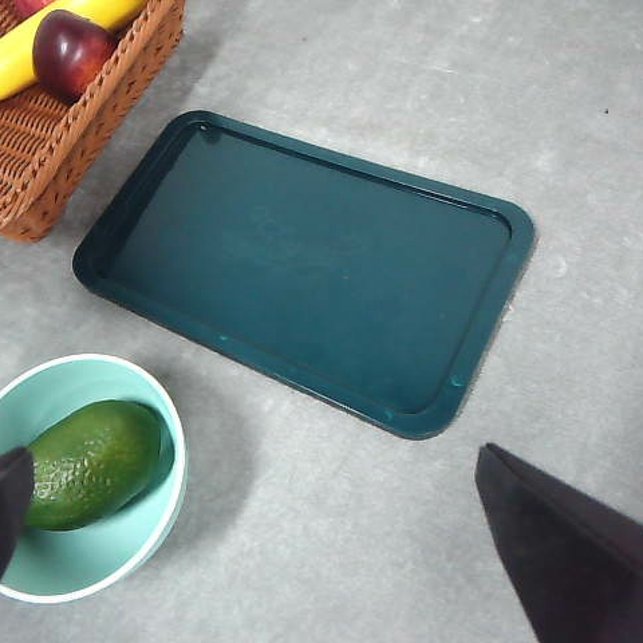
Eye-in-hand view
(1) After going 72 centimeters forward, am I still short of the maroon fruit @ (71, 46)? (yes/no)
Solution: no
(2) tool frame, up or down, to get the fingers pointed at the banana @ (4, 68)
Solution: up
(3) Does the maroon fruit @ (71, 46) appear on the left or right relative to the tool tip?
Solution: left
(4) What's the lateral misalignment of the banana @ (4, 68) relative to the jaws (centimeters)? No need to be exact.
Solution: left 19 centimeters
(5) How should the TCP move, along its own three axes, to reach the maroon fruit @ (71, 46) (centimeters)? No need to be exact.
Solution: left 13 centimeters, up 10 centimeters, forward 36 centimeters
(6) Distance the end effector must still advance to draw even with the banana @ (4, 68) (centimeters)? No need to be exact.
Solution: roughly 38 centimeters
